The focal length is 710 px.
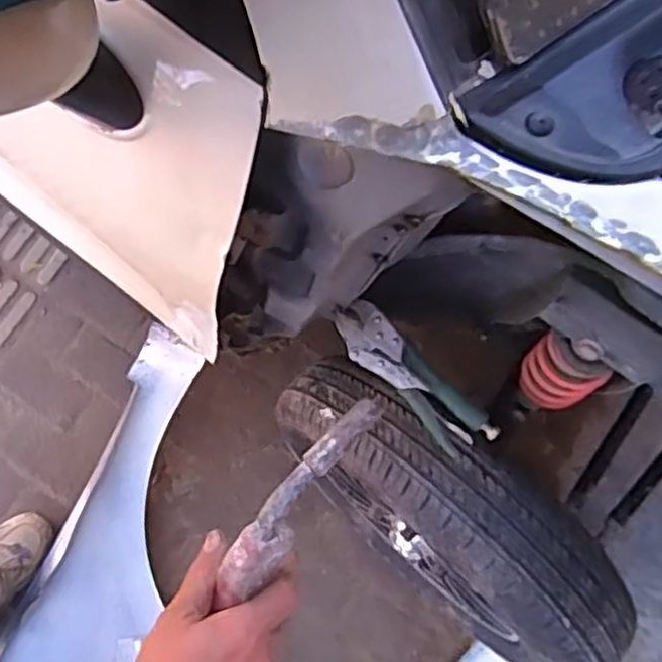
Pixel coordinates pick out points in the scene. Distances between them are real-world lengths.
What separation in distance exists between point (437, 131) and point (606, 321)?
0.43m

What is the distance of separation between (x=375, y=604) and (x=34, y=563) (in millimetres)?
592

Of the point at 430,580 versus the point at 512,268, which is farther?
the point at 430,580

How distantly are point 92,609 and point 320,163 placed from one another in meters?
1.02

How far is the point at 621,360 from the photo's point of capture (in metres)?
0.82

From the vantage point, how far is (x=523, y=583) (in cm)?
85.1

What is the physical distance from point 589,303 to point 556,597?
1.058 feet

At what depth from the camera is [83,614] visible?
1.21 m

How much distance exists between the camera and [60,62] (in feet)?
1.19

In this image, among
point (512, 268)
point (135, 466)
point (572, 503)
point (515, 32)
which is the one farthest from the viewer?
point (135, 466)

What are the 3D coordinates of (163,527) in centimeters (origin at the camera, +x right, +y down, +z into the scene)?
(-30.6, 34.9, 127.8)

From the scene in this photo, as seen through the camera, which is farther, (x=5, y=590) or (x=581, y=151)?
(x=5, y=590)

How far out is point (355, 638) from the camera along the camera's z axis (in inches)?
50.95

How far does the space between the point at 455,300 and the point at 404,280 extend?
79 millimetres

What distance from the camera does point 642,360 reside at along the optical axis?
2.674 ft

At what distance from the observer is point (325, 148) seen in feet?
1.56

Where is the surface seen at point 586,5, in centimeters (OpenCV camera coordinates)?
(15.7, -20.6, 46.2)

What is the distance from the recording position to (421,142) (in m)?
0.45

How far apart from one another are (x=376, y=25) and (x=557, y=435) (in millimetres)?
1136

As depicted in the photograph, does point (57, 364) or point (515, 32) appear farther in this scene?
point (57, 364)

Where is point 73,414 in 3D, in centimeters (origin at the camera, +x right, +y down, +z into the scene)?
(-50.3, 16.1, 132.9)

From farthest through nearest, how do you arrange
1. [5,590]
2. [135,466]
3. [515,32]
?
[135,466] > [5,590] > [515,32]

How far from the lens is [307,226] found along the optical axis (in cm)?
56.7
